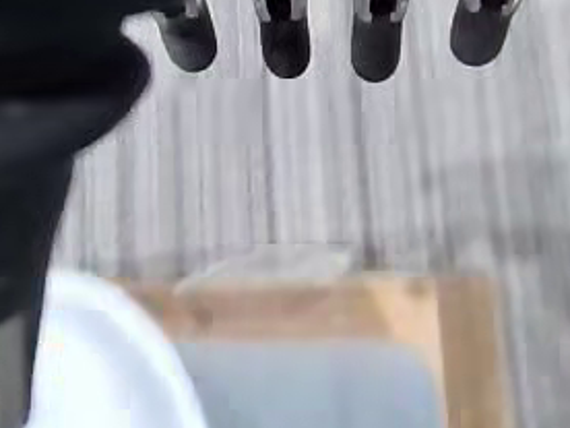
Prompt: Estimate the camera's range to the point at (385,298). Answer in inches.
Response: Estimated at 19.5 in.

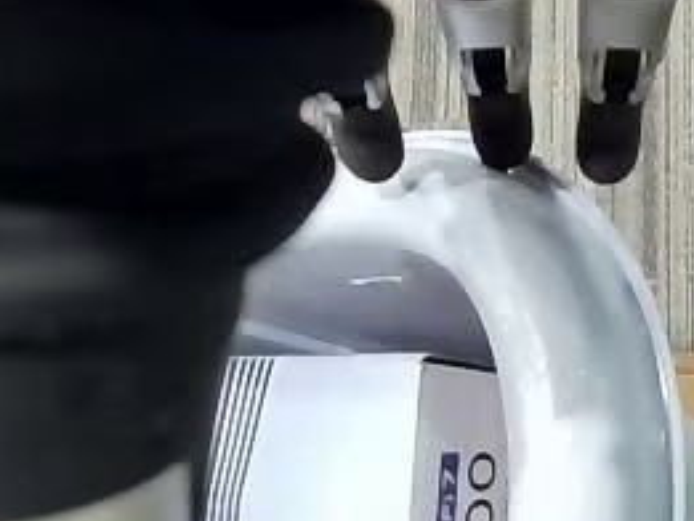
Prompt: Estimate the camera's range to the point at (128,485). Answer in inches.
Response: Estimated at 2.9 in.

